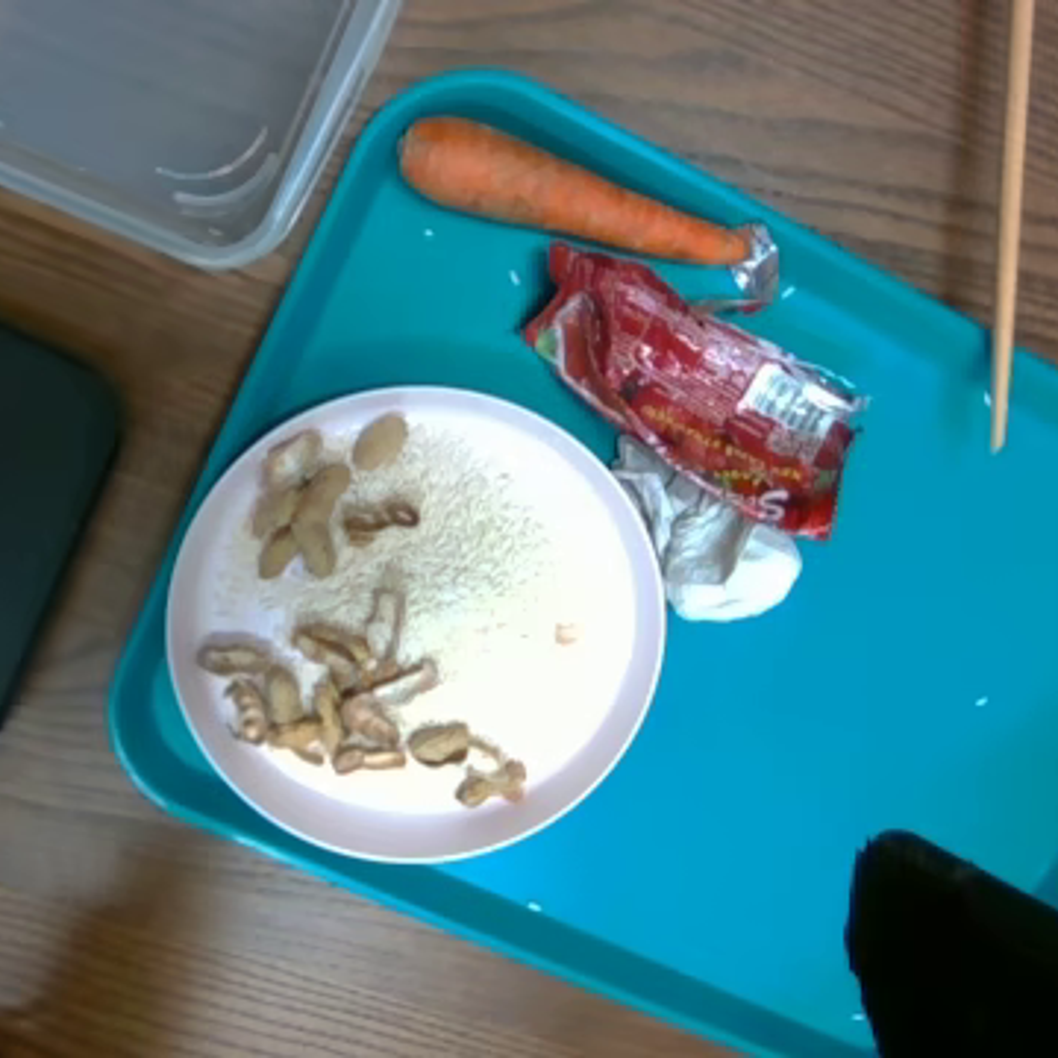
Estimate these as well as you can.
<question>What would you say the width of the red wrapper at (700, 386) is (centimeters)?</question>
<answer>It's about 5.5 centimeters across.</answer>
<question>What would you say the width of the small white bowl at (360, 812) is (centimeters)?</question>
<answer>It's about 18.7 centimeters across.</answer>
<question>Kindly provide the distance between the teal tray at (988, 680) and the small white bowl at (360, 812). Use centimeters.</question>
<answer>~26.6 centimeters</answer>
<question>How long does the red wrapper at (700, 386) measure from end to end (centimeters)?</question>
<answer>Roughly 12.2 centimeters.</answer>
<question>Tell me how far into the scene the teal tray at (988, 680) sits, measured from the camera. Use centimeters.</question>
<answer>39.4 centimeters or so.</answer>
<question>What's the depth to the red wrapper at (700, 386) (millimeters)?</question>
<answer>347 millimeters or so.</answer>
